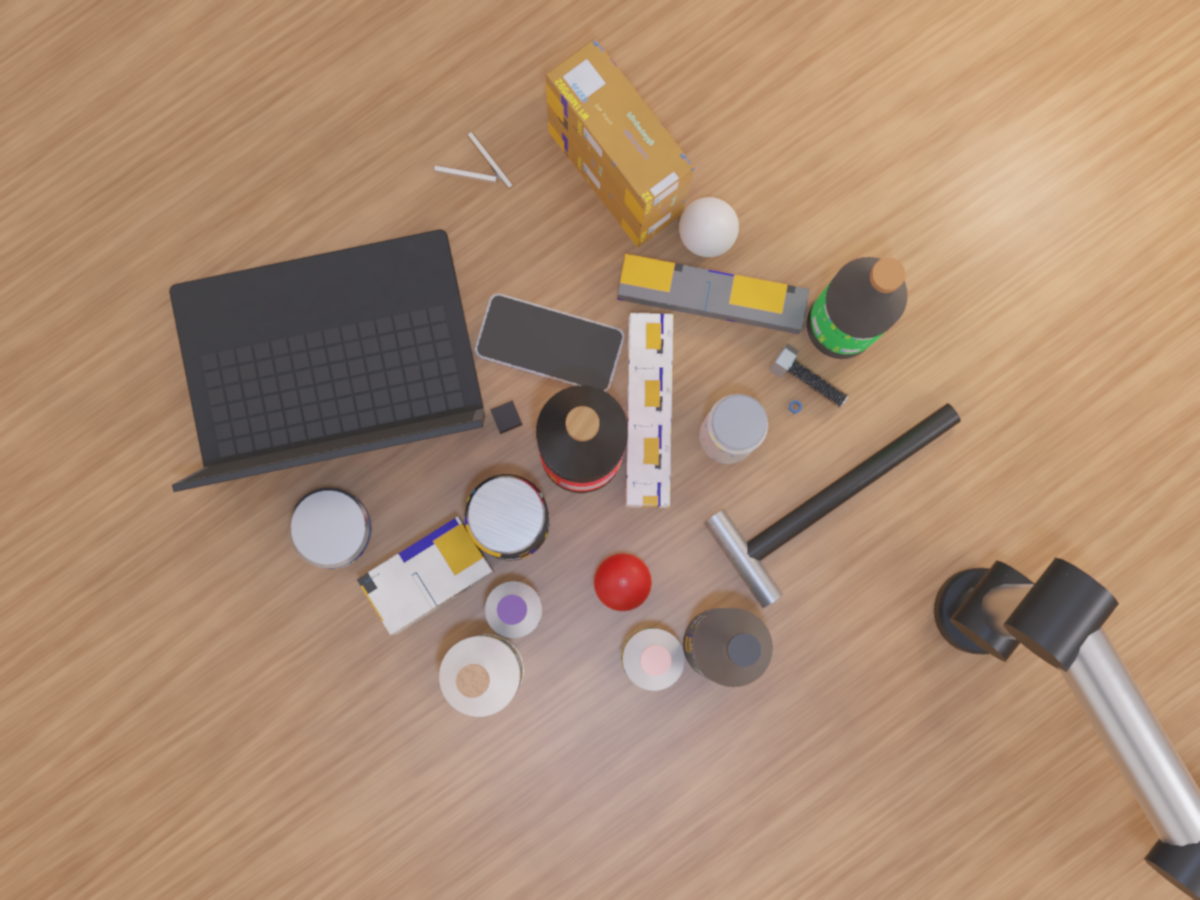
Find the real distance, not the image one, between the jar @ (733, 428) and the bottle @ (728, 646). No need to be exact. It comes to 0.3 meters.
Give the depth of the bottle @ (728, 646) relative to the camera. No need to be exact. It's roughly 1.7 meters from the lens.
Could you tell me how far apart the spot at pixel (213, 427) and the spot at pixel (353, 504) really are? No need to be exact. Estimated: 0.2 meters.
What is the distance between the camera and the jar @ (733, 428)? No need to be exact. 1.8 meters, roughly.
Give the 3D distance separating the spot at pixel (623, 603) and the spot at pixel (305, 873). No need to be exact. About 0.4 meters.
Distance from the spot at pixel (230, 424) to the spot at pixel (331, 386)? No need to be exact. Approximately 0.1 meters.
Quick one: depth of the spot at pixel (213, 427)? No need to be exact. Approximately 2.0 meters.
